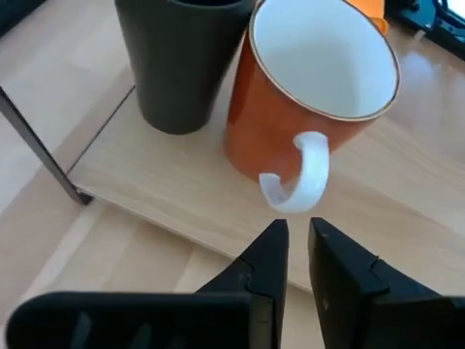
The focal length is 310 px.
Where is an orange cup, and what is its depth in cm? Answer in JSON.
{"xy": [288, 114], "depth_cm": 16.4}
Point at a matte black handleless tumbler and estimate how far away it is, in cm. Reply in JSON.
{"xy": [182, 33], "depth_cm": 15.0}
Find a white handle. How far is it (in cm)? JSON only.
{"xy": [309, 141], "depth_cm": 16.6}
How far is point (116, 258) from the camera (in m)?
0.248
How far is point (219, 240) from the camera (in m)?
0.237
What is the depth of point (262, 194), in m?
0.263
